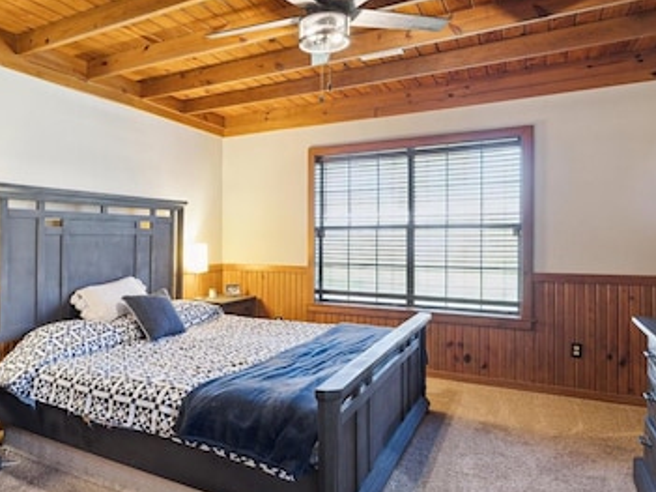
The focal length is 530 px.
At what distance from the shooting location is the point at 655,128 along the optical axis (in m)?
4.68

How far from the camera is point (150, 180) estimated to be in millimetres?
4835

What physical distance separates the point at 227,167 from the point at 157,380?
12.3 feet

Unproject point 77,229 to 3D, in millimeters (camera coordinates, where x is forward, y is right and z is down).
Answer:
(3861, -1985, -131)

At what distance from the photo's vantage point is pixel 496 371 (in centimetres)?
509

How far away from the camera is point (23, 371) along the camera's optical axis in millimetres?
2936

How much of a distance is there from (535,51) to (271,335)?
2.80 m

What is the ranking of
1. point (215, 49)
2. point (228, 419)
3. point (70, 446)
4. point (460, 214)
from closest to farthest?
1. point (228, 419)
2. point (70, 446)
3. point (215, 49)
4. point (460, 214)

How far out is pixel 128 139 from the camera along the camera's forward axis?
457cm

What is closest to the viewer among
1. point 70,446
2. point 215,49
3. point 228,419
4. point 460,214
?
point 228,419

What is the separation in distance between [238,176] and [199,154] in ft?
1.88

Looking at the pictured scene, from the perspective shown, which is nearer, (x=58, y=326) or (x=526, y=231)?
(x=58, y=326)

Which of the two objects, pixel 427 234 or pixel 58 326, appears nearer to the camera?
pixel 58 326

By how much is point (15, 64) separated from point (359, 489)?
11.6ft

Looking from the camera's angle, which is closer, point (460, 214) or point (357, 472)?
point (357, 472)

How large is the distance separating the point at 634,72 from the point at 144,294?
13.9ft

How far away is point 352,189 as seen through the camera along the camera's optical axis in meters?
5.60

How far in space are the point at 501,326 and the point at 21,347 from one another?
13.0ft

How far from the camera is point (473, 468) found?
3373mm

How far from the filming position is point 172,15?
3.31 meters

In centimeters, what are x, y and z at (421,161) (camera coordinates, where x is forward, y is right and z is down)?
(532, 84, -82)

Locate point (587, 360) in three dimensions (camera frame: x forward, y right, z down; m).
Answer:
(4.86, 2.04, 0.92)

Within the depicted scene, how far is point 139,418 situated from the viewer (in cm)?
257
